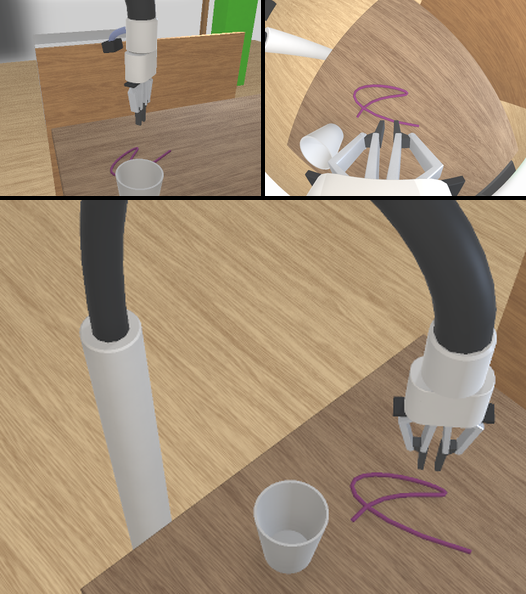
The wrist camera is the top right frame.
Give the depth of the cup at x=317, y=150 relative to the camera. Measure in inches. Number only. 9.0
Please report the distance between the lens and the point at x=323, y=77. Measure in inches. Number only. 9.9
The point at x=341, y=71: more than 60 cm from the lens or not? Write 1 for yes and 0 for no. 0
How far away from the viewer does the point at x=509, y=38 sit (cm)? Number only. 27.6
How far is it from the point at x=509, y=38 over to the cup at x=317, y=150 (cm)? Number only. 74.4
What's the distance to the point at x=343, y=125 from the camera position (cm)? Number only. 27.6
